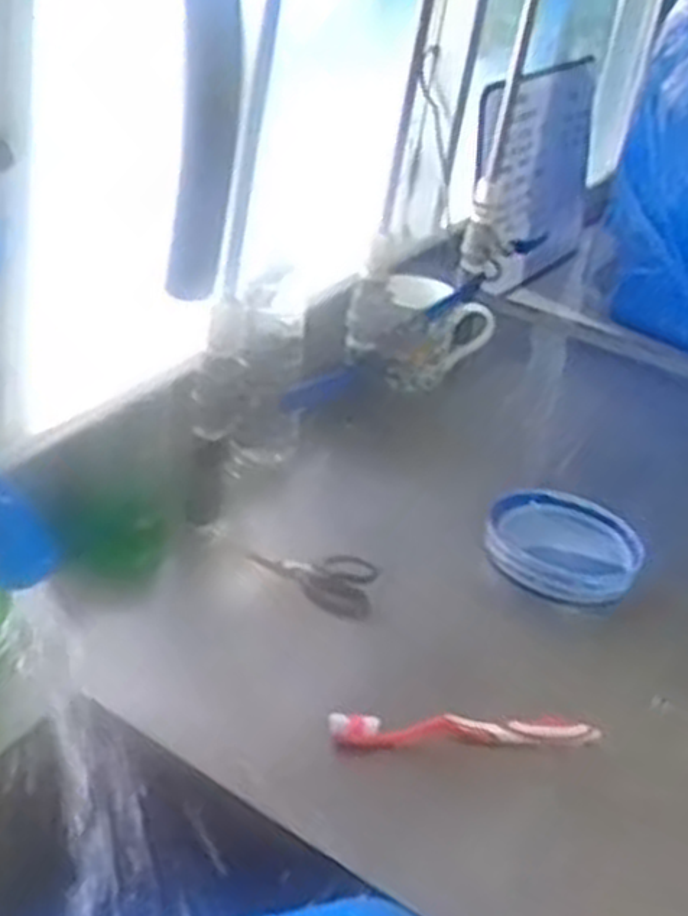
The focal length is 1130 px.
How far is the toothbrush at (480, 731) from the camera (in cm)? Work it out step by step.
Edge pixels: (328, 731), (599, 731)
True size parallel to the image plane ≈ 17.7 cm
Size in pixels = 599 - 328 = 271 px
Depth = focal length × true size / size in pixels = 1130 × 17.7 / 271 = 73.8 cm
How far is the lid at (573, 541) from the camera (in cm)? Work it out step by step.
Edge pixels: (486, 518), (637, 577)
True size parallel to the image plane ≈ 13.3 cm
Size in pixels = √((637 - 486)² + (577 - 518)²) = 162 px
Depth = focal length × true size / size in pixels = 1130 × 13.3 / 162 = 92.8 cm
